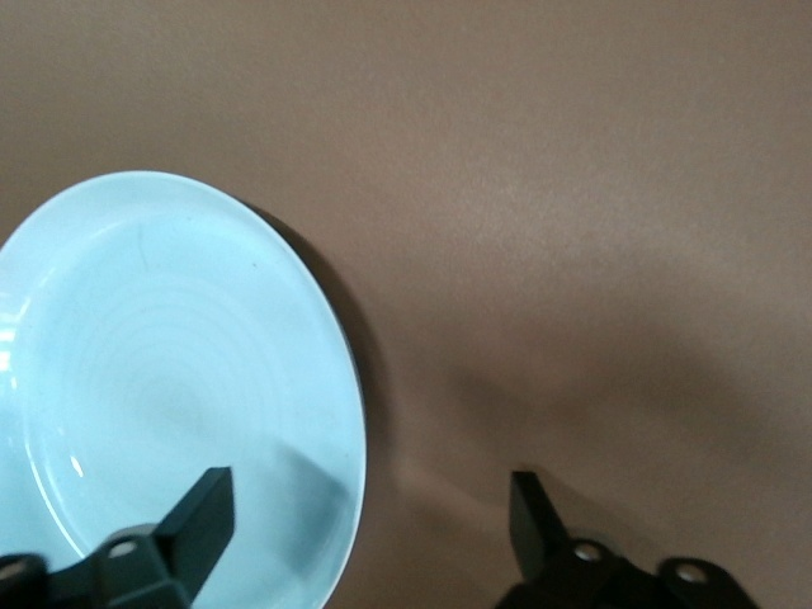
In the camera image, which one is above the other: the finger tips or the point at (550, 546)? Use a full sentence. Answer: In the camera image, the finger tips are above the point at (550, 546).
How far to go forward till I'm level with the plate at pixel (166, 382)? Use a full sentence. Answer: The axial distance from the jaws to the plate at pixel (166, 382) is 2.9 cm.
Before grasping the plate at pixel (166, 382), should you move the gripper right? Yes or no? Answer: no
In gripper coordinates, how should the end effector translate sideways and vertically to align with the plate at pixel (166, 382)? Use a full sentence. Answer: In the end effector's frame, pointing the fingers straight at the plate at pixel (166, 382) calls for a shift of 8.3 cm to the left and 2.7 cm up.
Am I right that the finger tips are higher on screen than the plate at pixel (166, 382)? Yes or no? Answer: No.
